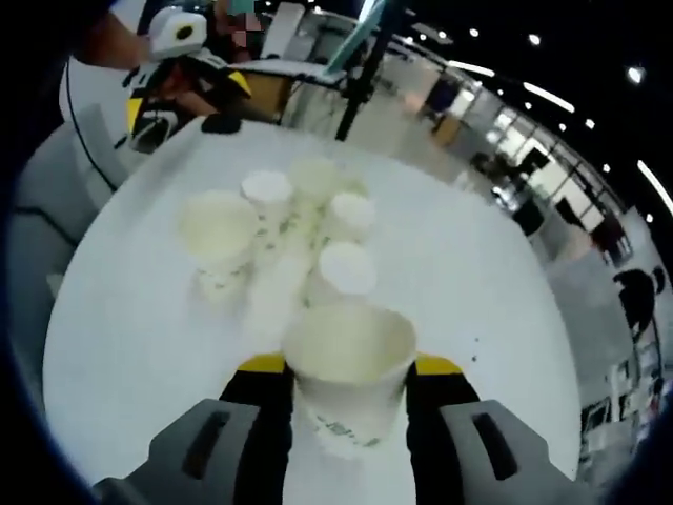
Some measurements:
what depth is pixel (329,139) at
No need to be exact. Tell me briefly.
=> Somewhere near 0.50 m.
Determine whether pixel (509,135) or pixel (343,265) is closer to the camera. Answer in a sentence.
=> I'd say pixel (343,265).
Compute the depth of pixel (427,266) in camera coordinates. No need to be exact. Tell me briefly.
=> Close to 0.34 m.
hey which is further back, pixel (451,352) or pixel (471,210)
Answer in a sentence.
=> Pixel (471,210) is farther.
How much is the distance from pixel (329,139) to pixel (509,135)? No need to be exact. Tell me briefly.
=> roughly 5.12 m
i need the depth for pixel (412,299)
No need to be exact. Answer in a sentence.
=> The depth is 0.29 m.
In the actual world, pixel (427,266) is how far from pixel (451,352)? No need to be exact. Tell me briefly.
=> Around 0.14 m, point to point.
